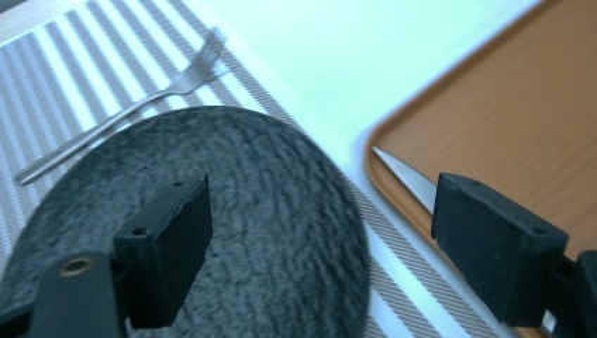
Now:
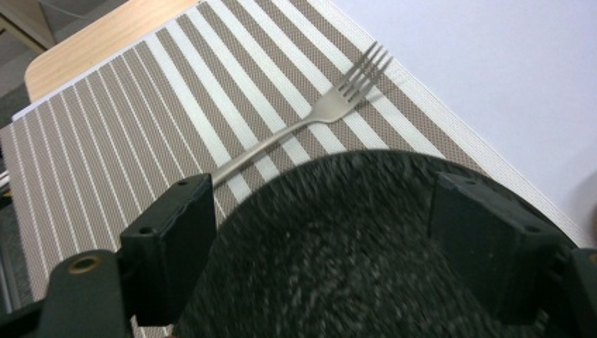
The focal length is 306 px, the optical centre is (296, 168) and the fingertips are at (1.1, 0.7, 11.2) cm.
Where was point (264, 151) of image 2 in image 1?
[125, 118]
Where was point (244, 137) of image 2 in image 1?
[110, 107]
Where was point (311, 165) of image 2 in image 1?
[162, 116]
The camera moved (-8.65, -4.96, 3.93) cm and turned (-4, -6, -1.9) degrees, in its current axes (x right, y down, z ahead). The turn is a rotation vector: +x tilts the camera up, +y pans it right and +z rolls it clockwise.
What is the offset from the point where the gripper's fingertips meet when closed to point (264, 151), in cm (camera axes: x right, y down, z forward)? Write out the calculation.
In image 1: (125, 118)
Lens distortion: small
Without the rotation = (125, 118) rotated by (4, 6, 1.9) degrees = (165, 94)
Shift in x = 165 - 264 = -99 px
Pixels from centre = 165 - 296 = -131 px
Depth = (focal length · move right - pixels from centre · move ahead) / shift = (306 · (-8.65) - (-131) · 3.93) / (-99) = (-2646.9 - (-514.83)) / (-99) = -2132.07 / (-99) = 21.5 cm
Right of the camera = (x - centre x) · depth / focal length = (264 - 296) · 21.5 / 306 = -2.2 cm
Down from the camera = (y - centre y) · depth / focal length = (151 - 168) · 21.5 / 306 = -1.2 cm
Offset = (right, down, depth) - fingertips = (-2.2, -1.2, 21.5) - (1.1, 0.7, 11.2) = (-3.3, -1.9, 10.3) cm
If I closed now, would that point be between the fingertips? no
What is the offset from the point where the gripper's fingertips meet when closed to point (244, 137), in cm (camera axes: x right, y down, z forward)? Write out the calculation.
In image 1: (110, 107)
Lens distortion: small
Without the rotation = (110, 107) rotated by (4, 6, 1.9) degrees = (151, 83)
Shift in x = 151 - 244 = -93 px
Pixels from centre = 151 - 296 = -145 px
Depth = (focal length · move right - pixels from centre · move ahead) / shift = (306 · (-8.65) - (-145) · 3.93) / (-93) = (-2646.9 - (-569.85)) / (-93) = -2077.05 / (-93) = 22.3 cm
Right of the camera = (x - centre x) · depth / focal length = (244 - 296) · 22.3 / 306 = -3.8 cm
Down from the camera = (y - centre y) · depth / focal length = (137 - 168) · 22.3 / 306 = -2.3 cm
Offset = (right, down, depth) - fingertips = (-3.8, -2.3, 22.3) - (1.1, 0.7, 11.2) = (-4.9, -3.0, 11.1) cm
If I closed now, would that point be between the fingertips? no
